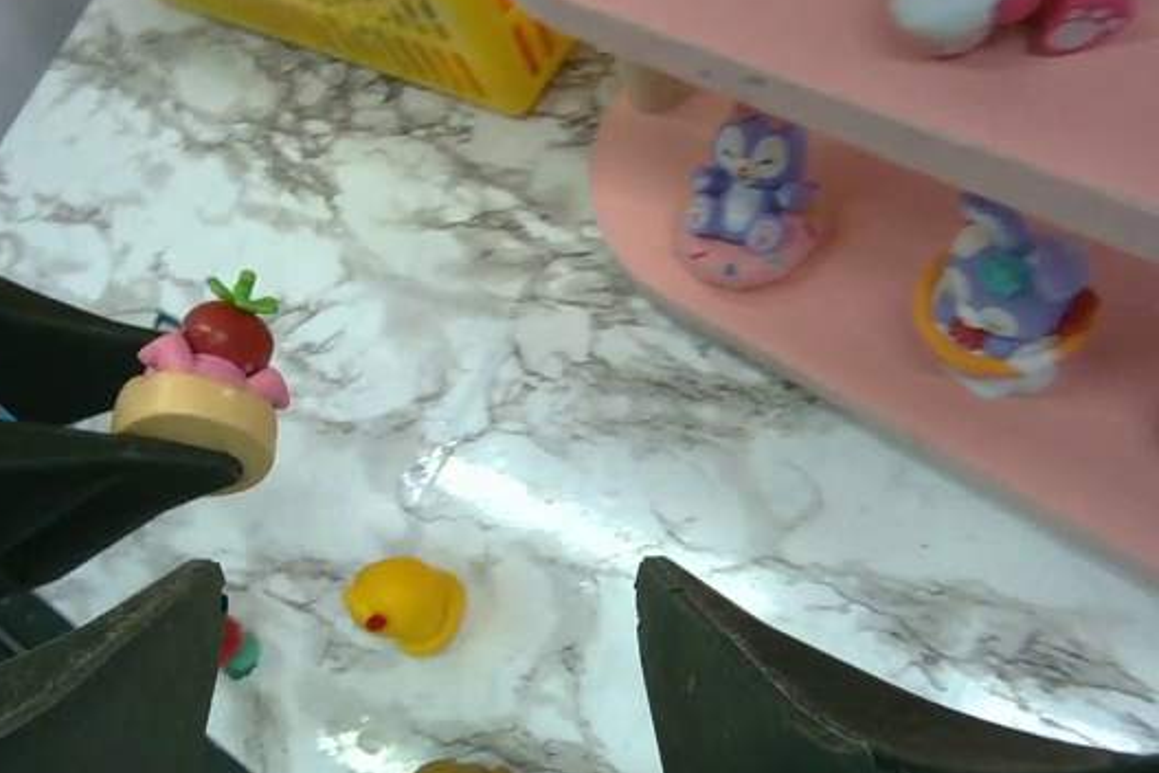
What depth would a depth sensor at the camera report for the yellow plastic duck, in cm? Digits only.

35.6

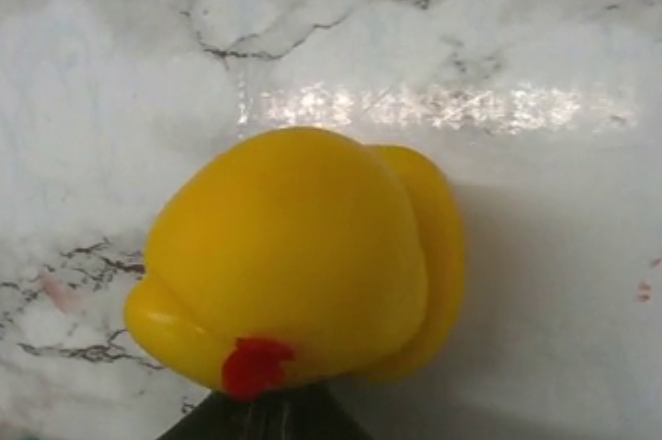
What depth would a depth sensor at the camera report for the toy located at x=303, y=263, in cm? Digits only.

9.7

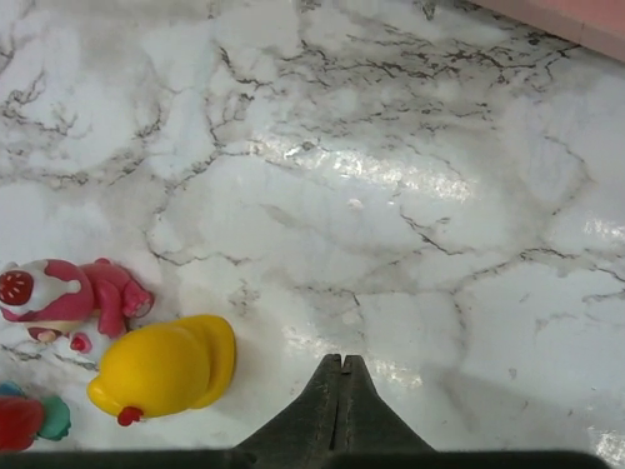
What depth would a depth sensor at the camera report for the yellow plastic duck located at x=170, y=368, in cm? Digits only.

18.5

